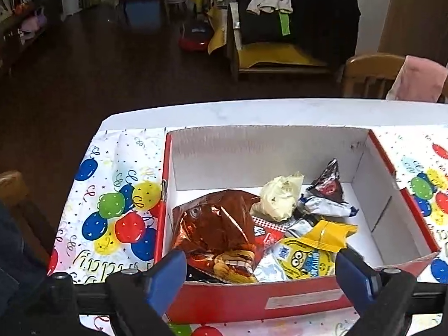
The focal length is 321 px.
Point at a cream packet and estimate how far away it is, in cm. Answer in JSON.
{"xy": [280, 195], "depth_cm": 41.4}
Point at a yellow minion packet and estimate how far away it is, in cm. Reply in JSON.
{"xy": [307, 254], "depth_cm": 37.2}
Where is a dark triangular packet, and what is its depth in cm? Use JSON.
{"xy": [328, 184], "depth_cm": 44.0}
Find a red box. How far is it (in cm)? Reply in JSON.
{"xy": [299, 297], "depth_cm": 29.3}
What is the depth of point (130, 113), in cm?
59.1
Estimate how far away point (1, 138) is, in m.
1.574
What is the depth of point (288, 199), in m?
0.416
